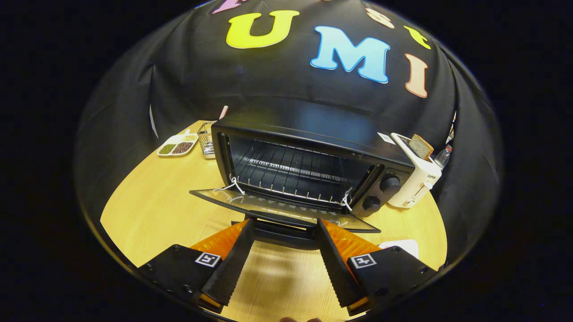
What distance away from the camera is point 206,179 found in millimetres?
355

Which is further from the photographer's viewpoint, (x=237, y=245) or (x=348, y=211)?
(x=348, y=211)

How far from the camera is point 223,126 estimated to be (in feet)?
0.614

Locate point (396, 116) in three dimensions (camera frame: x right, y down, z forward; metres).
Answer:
(0.533, -0.273, 0.540)

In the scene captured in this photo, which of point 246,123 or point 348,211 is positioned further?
point 348,211

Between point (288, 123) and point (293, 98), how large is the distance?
0.409 m

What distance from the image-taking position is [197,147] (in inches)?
18.53

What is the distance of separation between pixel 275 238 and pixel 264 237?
1.2 centimetres

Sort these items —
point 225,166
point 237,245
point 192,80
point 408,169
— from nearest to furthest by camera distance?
point 237,245, point 408,169, point 225,166, point 192,80

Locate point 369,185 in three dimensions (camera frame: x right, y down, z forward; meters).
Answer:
(0.135, 0.044, 0.218)

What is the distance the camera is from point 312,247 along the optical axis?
0.436ft

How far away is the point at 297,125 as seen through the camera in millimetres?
214

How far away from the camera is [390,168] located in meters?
0.185

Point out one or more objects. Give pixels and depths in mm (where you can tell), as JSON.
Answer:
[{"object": "wire rack", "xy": [291, 171]}, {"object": "bread slice", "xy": [421, 146]}, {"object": "white toaster", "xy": [414, 179]}, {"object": "divided dish", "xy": [178, 145], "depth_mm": 441}, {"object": "toaster oven", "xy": [309, 165]}, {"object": "door handle", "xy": [282, 221], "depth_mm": 146}]

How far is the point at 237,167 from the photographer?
0.274 meters

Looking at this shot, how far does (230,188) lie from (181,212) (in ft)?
0.522

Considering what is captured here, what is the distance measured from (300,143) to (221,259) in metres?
0.167

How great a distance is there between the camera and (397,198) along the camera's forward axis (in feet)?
1.005
